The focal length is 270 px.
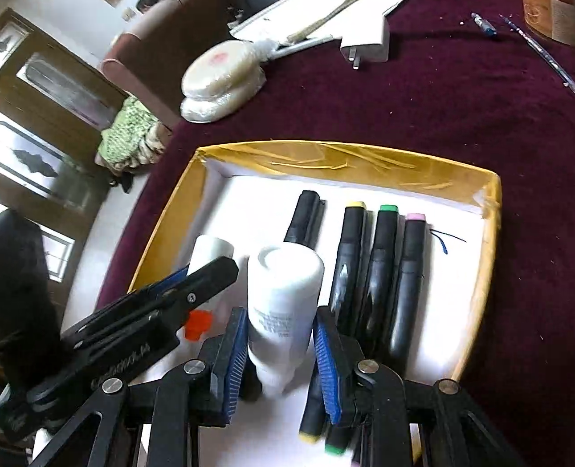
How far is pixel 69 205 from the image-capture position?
7.263 feet

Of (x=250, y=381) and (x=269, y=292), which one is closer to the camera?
(x=269, y=292)

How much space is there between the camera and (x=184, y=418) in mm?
53

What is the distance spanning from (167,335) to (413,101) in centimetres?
23.5

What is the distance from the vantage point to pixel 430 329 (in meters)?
0.125

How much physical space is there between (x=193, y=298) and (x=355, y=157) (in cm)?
12.4

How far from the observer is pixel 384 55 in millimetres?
217

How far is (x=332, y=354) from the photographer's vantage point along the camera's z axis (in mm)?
85

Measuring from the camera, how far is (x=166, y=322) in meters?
0.109

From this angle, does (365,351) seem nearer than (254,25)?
Yes

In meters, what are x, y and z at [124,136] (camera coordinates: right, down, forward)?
(-1.147, -0.713, 1.616)

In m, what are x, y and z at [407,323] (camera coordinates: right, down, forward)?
(0.061, 0.045, 0.123)

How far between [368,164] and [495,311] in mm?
113

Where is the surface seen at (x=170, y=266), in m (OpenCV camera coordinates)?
(-0.106, 0.029, 0.230)

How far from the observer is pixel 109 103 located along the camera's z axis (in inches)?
94.14

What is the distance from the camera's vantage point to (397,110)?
7.65 inches

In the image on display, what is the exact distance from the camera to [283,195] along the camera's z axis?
0.692 ft

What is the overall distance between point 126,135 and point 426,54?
1969 mm

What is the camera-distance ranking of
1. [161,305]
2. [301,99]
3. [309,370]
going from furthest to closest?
[301,99], [309,370], [161,305]

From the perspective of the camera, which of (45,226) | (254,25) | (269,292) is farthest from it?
(45,226)

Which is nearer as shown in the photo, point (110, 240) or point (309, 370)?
point (309, 370)

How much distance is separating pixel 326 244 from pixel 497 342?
12.3 centimetres

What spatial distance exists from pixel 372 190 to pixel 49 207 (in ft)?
10.238
